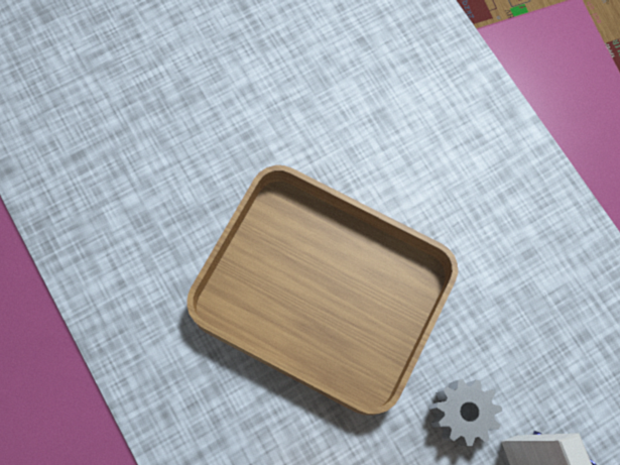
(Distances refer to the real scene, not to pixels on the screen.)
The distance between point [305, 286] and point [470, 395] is 4 inches.
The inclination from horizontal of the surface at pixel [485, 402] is 0°.
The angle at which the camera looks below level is 73°.
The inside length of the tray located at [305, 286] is 4 inches.
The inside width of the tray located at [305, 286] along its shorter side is 4 inches.
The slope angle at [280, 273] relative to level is 0°.
